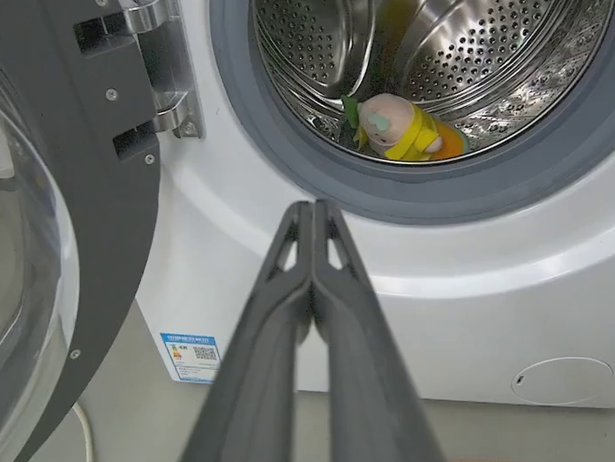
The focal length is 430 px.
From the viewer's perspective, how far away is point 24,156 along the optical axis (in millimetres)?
247

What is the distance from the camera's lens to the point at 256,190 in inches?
15.94

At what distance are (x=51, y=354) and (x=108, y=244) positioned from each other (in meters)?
0.098

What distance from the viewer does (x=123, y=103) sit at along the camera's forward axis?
11.18 inches

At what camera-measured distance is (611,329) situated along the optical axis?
0.447 meters

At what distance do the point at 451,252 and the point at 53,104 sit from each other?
0.353 meters

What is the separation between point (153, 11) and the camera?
0.285 meters

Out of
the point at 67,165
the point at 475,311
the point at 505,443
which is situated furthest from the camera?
the point at 505,443

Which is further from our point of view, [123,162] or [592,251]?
[592,251]

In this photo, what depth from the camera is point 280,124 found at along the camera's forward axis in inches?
14.32

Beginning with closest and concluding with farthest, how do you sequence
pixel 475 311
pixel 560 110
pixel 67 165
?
1. pixel 67 165
2. pixel 560 110
3. pixel 475 311

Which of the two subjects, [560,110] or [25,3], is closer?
[25,3]

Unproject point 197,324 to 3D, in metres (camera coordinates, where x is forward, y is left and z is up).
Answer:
(0.525, 0.131, -0.110)

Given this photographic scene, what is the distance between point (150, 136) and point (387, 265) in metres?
0.259

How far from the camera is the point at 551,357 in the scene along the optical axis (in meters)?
0.490

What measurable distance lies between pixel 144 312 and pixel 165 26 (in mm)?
337

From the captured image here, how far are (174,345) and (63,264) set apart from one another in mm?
334

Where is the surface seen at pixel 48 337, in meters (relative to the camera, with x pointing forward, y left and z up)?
(0.238, 0.139, -0.057)

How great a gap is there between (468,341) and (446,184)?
0.186 m

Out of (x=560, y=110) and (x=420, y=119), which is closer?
(x=560, y=110)

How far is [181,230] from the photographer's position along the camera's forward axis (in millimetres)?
422

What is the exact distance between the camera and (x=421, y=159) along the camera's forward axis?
1.726 feet

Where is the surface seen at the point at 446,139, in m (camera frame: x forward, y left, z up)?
(0.544, -0.179, 0.119)
